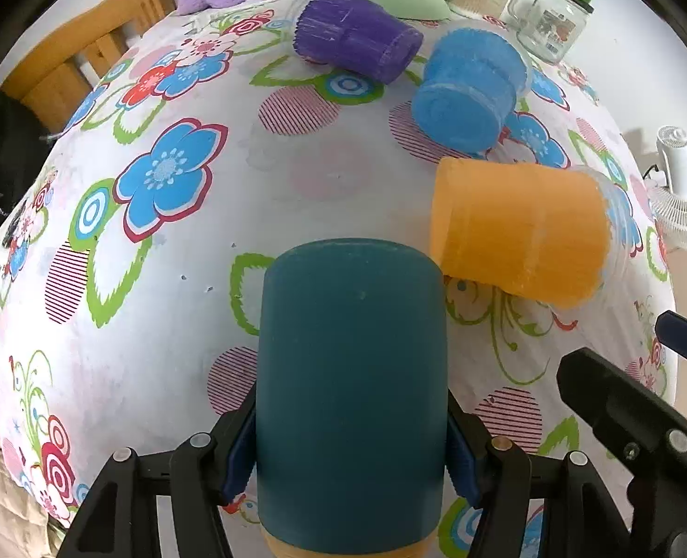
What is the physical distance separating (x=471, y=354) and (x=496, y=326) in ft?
0.071

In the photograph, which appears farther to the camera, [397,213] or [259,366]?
[397,213]

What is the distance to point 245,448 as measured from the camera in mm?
75

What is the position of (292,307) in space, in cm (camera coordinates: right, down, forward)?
(-1.5, 0.8, 8.0)

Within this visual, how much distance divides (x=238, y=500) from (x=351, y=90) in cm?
26.3

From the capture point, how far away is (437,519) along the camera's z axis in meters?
0.067

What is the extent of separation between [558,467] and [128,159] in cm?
29.2

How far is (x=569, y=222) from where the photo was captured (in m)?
0.083

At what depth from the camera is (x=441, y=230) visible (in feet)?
0.372

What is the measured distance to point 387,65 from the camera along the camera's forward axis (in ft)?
0.498

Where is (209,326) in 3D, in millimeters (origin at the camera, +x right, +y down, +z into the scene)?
(-65, 22, 127)

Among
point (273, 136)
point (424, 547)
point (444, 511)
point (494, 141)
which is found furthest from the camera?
point (273, 136)

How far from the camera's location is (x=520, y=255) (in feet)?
0.308

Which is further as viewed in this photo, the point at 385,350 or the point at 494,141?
the point at 494,141

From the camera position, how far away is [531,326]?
135 mm

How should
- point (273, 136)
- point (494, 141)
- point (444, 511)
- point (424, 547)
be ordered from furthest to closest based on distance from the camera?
point (273, 136), point (494, 141), point (444, 511), point (424, 547)

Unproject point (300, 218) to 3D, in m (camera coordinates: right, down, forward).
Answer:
(-0.022, -0.032, 0.144)

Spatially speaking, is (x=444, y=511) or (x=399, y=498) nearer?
(x=399, y=498)

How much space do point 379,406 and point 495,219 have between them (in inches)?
2.99

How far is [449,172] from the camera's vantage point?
10.0 cm

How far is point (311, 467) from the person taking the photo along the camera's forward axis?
6.4 cm

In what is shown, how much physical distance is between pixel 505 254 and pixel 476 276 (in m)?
0.017
